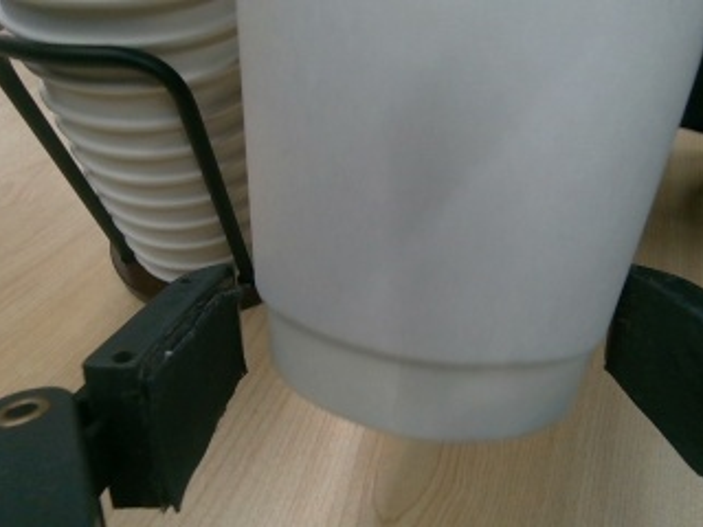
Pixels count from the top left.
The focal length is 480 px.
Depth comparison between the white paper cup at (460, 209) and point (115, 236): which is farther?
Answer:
point (115, 236)
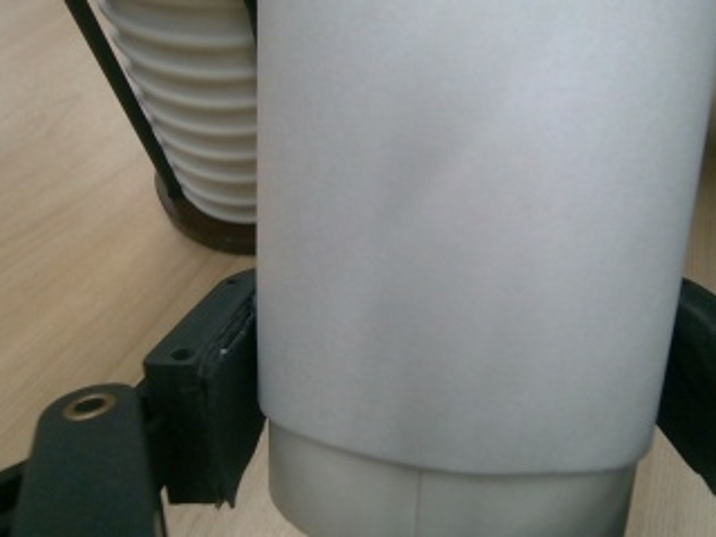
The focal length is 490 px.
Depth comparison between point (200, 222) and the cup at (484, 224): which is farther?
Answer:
point (200, 222)
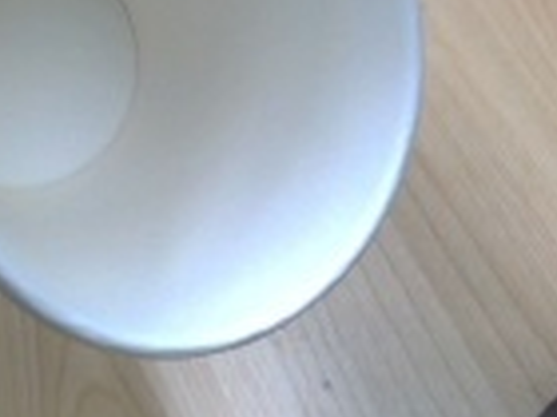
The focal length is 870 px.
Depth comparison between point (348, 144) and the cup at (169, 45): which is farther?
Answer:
the cup at (169, 45)
